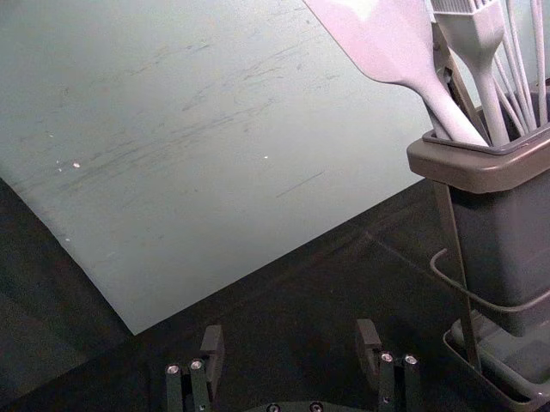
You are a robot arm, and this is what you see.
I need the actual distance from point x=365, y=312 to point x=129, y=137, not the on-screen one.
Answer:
about 493mm
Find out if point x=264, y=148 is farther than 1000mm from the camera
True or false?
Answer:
false
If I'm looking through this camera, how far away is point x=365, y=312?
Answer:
about 356mm
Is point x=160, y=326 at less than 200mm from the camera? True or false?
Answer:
false
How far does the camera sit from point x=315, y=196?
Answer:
about 761mm
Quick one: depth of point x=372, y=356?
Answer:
about 146mm
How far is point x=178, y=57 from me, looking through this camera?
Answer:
about 597mm
